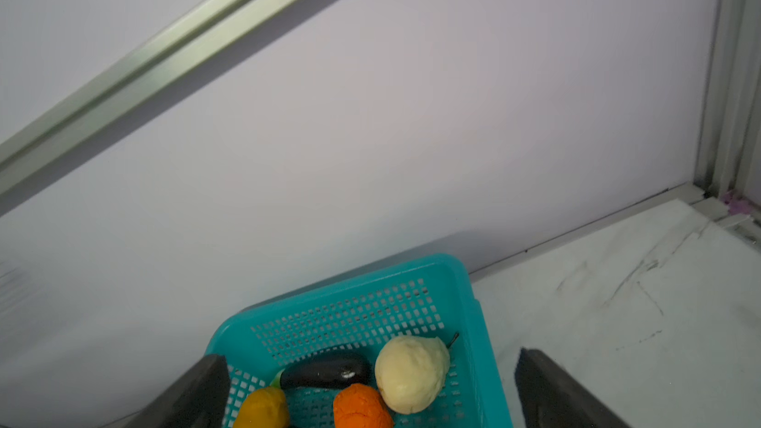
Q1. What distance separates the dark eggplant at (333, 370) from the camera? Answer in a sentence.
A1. It's 37.6 cm away.

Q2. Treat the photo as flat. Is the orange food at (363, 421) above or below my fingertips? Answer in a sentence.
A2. In the photo, the orange food at (363, 421) is below the fingertips.

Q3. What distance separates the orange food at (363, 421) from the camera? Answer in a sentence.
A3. It's 30.5 cm away.

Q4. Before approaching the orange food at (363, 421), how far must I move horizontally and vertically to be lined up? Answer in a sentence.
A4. Jog 0.3 cm left and 24.2 cm down.

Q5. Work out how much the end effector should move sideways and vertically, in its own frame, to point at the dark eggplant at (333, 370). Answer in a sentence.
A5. It's 4.0 cm left and 26.5 cm down in the gripper's frame.

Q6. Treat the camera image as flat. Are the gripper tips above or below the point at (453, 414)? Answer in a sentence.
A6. In the camera image, the gripper tips are above the point at (453, 414).

